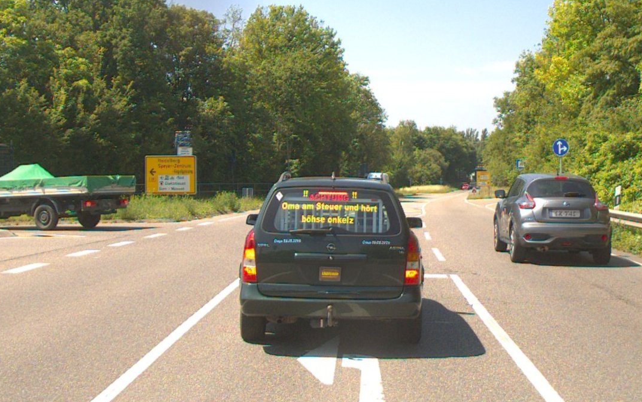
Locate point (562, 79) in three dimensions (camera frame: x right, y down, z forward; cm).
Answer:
(1211, -578, 4777)

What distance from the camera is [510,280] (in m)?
14.4

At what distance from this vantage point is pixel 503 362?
806 centimetres

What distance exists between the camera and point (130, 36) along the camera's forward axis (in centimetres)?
5741

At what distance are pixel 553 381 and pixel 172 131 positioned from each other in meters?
59.7

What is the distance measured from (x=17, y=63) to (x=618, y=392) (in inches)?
1968

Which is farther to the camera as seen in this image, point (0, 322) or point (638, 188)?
point (638, 188)

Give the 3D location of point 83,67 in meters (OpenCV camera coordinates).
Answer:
(-13.30, -7.16, 54.78)

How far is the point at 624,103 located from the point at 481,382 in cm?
3515

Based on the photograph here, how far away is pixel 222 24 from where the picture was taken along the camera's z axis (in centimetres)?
7686

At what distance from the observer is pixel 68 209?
26.2 metres

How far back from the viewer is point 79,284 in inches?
518

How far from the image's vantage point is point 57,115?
50153mm

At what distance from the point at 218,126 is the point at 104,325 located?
58.3 meters

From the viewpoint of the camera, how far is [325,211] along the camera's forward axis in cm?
833

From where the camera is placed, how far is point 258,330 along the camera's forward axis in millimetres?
8633

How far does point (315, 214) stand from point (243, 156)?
62.3m

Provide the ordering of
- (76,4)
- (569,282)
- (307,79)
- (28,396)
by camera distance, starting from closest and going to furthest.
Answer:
(28,396)
(569,282)
(76,4)
(307,79)

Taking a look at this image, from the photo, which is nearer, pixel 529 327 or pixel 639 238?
pixel 529 327

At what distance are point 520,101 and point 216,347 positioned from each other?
60981 millimetres

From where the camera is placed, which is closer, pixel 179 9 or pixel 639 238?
pixel 639 238

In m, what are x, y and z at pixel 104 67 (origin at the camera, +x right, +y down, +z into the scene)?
(-13.93, -8.17, 62.86)

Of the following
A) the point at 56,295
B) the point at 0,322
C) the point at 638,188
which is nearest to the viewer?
the point at 0,322
